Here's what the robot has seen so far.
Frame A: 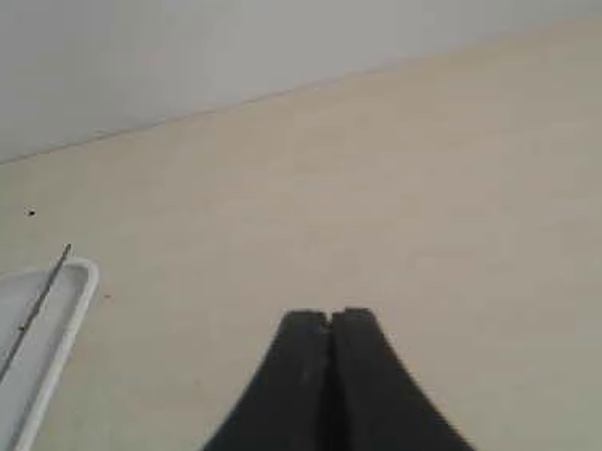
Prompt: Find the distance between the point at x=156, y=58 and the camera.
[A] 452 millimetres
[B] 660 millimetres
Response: B

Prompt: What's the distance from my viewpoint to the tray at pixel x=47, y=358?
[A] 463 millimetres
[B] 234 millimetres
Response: A

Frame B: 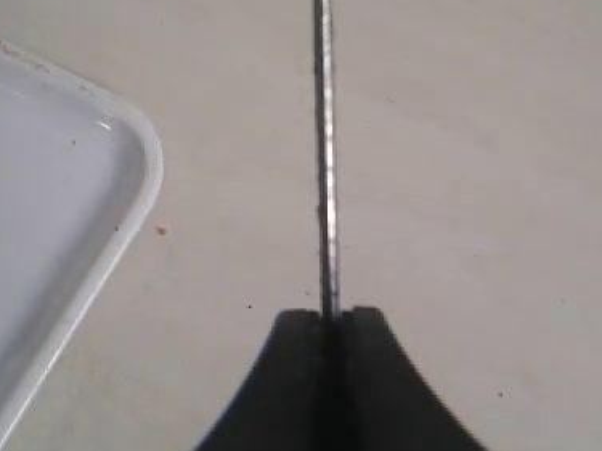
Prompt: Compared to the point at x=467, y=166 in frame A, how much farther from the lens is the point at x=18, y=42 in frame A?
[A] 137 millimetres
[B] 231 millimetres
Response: A

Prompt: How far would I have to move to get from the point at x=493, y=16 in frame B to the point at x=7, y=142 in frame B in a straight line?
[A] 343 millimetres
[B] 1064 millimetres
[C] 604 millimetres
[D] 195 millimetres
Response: D

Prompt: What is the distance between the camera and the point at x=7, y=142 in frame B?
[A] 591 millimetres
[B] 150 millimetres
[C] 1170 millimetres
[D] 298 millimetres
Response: D

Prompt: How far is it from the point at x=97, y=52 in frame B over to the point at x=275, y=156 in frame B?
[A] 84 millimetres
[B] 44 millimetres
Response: A

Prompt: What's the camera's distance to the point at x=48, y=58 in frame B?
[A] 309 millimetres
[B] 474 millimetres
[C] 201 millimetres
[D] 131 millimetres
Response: A

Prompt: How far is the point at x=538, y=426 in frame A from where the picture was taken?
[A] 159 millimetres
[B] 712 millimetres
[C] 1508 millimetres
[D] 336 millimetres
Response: D

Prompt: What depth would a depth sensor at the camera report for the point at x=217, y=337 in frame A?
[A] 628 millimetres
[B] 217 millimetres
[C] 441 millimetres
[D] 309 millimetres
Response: C

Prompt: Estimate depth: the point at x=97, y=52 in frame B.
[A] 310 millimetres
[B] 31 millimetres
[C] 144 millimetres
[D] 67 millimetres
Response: A

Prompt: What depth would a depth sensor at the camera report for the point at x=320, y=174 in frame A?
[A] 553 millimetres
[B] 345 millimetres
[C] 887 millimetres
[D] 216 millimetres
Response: A

